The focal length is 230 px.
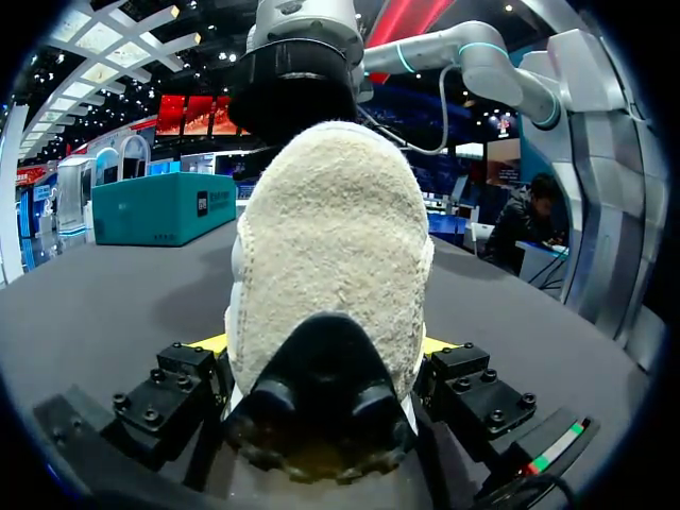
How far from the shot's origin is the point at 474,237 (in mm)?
1485

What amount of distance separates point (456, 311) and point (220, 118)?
600.8 cm

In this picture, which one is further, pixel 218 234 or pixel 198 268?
pixel 218 234

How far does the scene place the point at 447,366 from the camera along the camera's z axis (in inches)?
2.41

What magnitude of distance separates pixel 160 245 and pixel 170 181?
128mm

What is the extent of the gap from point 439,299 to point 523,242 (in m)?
1.089

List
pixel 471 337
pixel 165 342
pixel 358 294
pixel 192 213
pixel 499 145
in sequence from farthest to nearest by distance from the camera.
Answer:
pixel 499 145 → pixel 192 213 → pixel 471 337 → pixel 165 342 → pixel 358 294

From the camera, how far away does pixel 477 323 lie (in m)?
0.178

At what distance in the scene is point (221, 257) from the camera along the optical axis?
12.61 inches

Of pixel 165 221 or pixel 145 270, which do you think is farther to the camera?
pixel 165 221

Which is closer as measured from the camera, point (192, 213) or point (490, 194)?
point (192, 213)

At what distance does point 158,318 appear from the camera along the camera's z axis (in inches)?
5.92

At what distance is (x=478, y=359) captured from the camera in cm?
6.2

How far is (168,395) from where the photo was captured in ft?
0.139

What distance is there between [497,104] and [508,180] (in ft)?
5.689

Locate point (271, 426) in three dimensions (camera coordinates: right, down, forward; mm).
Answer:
(-15, 43, 42)

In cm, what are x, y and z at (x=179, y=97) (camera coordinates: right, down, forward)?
(-391.1, -399.7, 362.2)

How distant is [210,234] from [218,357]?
1.526 feet

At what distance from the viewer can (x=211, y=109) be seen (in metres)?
4.112

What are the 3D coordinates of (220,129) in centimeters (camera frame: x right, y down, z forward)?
(-272.9, -304.3, 435.0)

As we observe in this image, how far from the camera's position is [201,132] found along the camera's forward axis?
423.0cm

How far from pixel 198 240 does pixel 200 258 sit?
128 mm

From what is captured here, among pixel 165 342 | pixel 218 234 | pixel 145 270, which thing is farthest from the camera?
pixel 218 234
